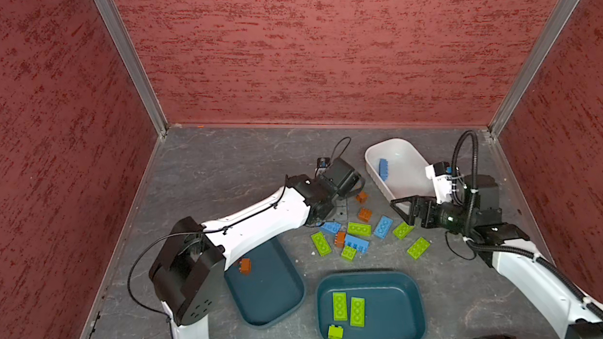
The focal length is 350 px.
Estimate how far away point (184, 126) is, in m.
1.27
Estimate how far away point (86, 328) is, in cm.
85.6
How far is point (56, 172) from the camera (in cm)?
76.2
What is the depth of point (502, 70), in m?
1.11
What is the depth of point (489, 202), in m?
0.66
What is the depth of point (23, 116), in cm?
67.4
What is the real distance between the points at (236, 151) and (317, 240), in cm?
43.1
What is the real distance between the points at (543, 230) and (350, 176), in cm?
71.7
